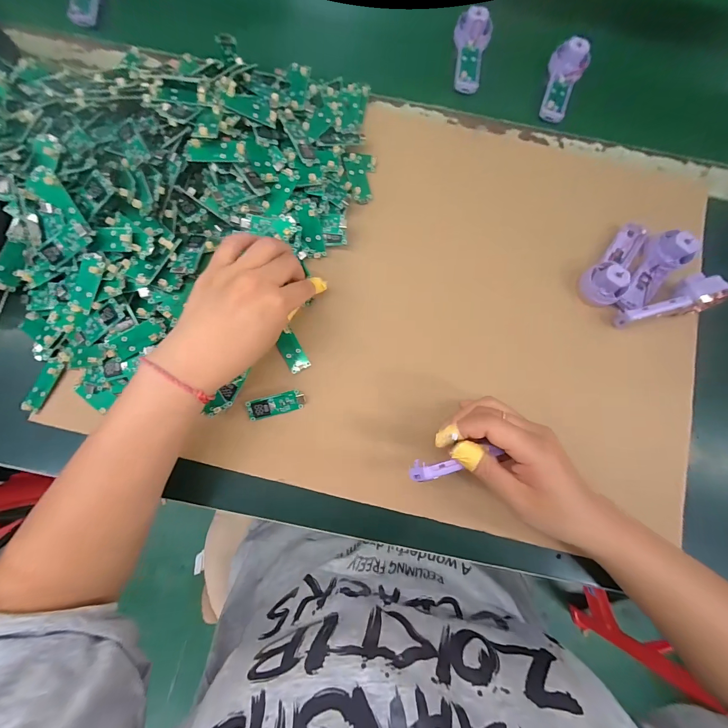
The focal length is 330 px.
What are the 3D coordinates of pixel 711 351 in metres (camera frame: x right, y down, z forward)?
(0.365, -0.013, 0.345)

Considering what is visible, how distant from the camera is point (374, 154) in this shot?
343 millimetres

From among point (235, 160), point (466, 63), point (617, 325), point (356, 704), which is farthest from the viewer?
point (466, 63)

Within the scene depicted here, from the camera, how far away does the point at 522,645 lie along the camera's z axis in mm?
236

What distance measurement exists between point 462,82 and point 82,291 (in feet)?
1.420

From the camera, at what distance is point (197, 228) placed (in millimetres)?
302

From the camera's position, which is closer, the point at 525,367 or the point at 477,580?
the point at 477,580

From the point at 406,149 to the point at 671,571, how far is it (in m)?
0.434

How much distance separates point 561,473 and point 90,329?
1.272ft

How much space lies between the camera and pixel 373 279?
0.344 meters

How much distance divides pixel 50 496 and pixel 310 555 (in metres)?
0.229

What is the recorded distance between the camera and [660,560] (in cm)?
24.0

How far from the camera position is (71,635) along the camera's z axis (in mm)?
191

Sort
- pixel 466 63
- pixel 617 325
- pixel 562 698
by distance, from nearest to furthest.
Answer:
pixel 562 698, pixel 617 325, pixel 466 63

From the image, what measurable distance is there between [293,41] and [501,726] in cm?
114.4

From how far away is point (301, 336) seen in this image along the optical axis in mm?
311

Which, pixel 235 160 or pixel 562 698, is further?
pixel 235 160

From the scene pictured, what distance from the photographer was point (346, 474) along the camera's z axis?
29.1 cm

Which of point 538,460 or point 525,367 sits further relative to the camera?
point 525,367

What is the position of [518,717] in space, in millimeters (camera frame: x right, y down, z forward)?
(88, 201, 187)

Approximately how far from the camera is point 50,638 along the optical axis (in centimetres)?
18.3

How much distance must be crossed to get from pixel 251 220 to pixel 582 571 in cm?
41.4

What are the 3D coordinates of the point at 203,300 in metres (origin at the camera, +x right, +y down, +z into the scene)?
(-0.113, -0.045, 0.231)
